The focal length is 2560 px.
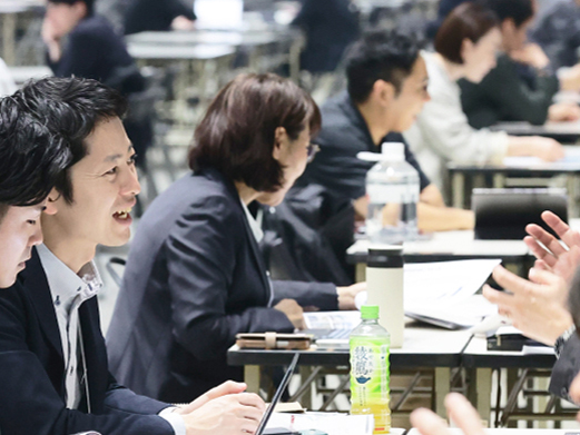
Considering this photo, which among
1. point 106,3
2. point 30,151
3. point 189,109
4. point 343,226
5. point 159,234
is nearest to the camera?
point 30,151

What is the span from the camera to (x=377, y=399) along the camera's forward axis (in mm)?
4299

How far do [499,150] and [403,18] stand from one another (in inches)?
681

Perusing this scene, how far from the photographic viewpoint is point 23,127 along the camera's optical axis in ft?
11.4

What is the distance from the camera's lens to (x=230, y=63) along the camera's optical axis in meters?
20.5

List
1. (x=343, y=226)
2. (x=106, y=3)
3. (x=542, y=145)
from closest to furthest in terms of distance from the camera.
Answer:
(x=343, y=226), (x=542, y=145), (x=106, y=3)

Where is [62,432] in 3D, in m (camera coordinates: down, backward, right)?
(0.34, -4.06, -0.36)

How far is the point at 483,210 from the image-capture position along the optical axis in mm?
7489

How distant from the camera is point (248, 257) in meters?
5.66

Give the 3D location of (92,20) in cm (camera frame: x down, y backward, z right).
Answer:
(-105, -1362, -105)

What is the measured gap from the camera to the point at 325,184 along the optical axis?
7855 millimetres

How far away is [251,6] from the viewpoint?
33.9 meters

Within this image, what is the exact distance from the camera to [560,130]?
11.6m

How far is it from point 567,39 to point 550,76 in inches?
198

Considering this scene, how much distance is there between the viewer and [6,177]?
345cm

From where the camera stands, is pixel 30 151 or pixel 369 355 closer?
pixel 30 151

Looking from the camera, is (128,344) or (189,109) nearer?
(128,344)

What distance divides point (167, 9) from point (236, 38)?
2.45ft

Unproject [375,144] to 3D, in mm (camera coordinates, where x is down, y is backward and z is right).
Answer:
(-228, -7946, 266)

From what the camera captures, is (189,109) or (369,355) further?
(189,109)

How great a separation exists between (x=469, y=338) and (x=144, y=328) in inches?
27.8

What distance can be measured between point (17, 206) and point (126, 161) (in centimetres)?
113

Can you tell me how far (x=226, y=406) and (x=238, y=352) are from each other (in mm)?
1151
